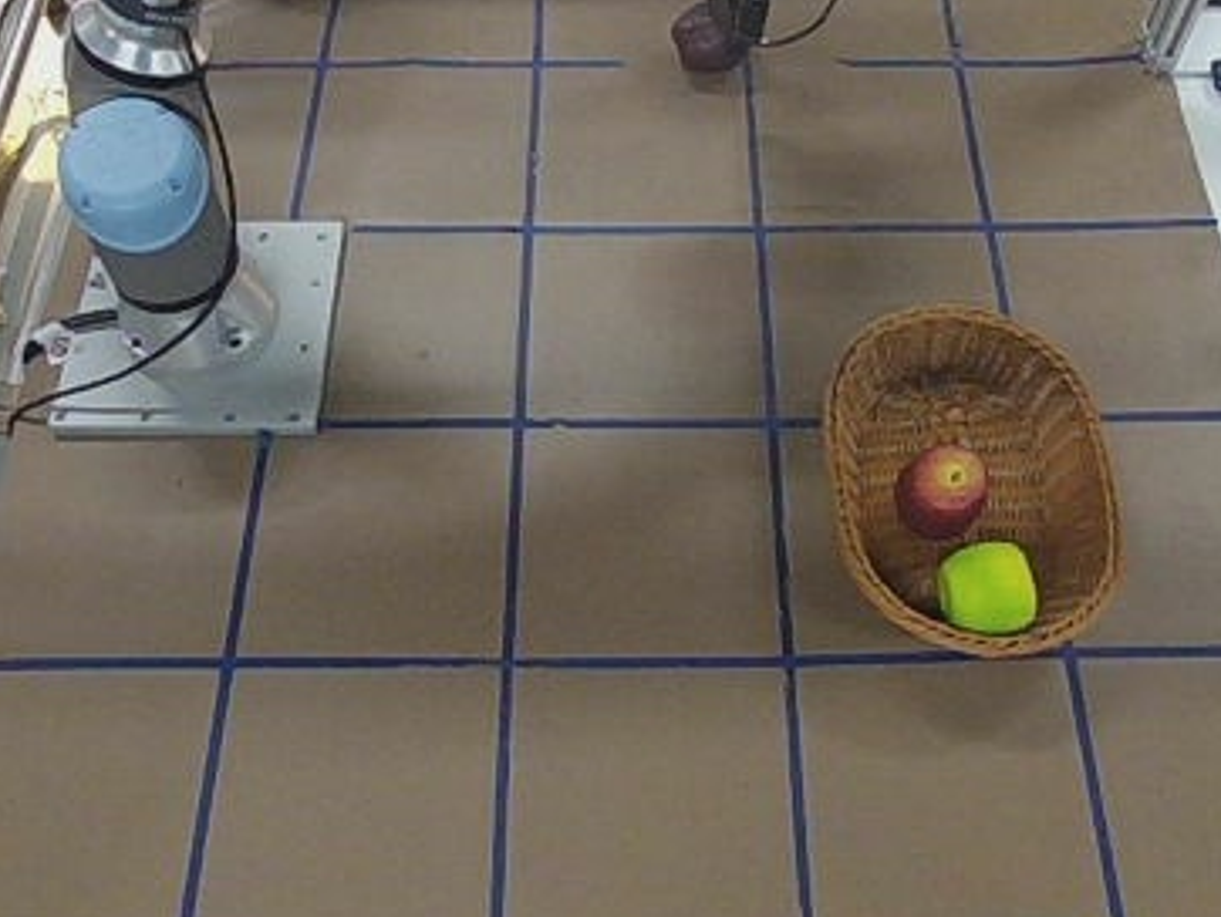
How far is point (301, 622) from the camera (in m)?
1.09
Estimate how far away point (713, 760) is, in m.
1.02
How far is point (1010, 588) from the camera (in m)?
0.99
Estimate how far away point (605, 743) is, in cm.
102.9
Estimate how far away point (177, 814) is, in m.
1.00
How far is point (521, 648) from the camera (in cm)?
107.0
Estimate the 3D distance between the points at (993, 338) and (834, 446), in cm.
19.9
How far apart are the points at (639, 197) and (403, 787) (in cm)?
66.2
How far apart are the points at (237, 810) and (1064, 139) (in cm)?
107.5
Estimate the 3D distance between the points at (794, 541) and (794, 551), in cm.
1.0
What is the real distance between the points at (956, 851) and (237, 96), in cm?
109.0
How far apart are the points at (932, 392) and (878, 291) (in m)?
0.14
